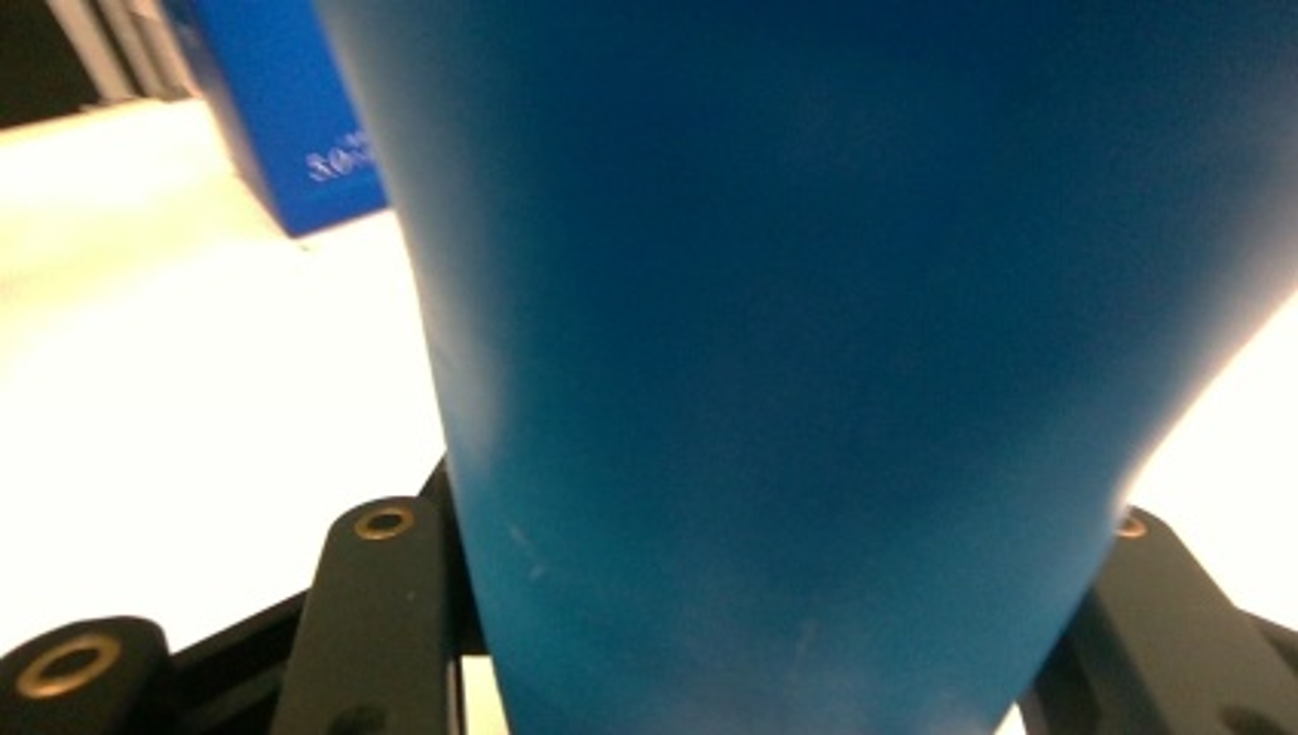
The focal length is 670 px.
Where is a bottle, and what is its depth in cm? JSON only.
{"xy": [797, 335], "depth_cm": 4.3}
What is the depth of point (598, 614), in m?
0.063
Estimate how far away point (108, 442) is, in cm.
21.8
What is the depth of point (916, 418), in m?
0.046
